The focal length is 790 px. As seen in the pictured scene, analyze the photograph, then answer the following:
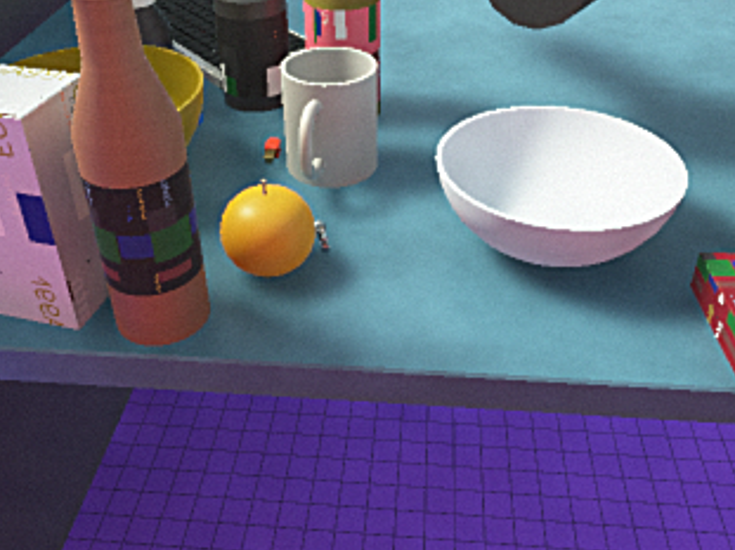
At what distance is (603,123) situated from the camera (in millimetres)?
599

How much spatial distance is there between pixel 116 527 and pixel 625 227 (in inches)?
40.39

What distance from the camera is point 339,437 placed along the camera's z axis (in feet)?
4.53

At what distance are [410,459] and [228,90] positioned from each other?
79.9 cm

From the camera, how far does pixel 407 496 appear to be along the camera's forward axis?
4.227 feet

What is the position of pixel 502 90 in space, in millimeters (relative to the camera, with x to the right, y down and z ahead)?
(134, -184, 776)

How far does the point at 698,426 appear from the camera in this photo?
4.584 ft

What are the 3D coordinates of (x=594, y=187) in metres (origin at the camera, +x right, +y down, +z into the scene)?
(0.174, -0.068, 0.605)

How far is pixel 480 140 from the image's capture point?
0.61 meters

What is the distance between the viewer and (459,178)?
1.927 ft

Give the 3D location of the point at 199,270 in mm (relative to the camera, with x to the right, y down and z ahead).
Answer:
(-103, -3, 486)

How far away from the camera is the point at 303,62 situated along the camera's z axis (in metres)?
0.64

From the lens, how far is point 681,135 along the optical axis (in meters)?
0.70

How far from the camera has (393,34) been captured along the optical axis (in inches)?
35.40
